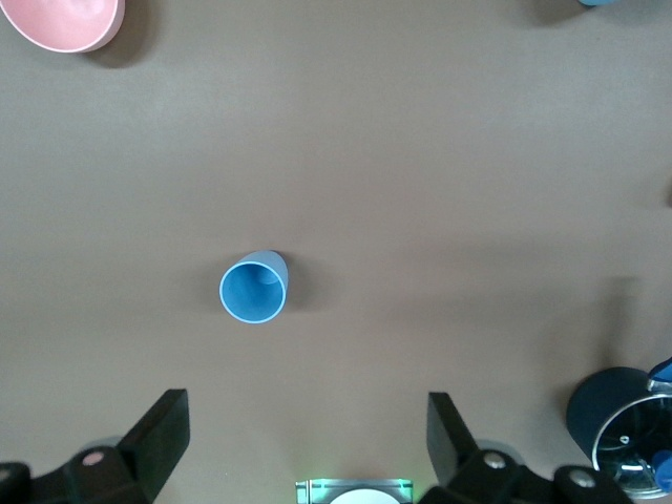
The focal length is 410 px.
<question>Depth of pixel (310, 40) from the viewer?</question>
<answer>I'd estimate 51.0 cm.</answer>
<question>is pixel (411, 478) behind pixel (390, 72) depth-wise
True or false?</question>
<answer>true</answer>
<question>Estimate the distance that separates pixel (420, 171) and pixel (67, 166).</question>
<answer>Roughly 48.0 cm in a straight line.</answer>
<question>What's the distance to pixel (450, 359) from the camera position?</question>
<answer>That's 62.5 cm.</answer>
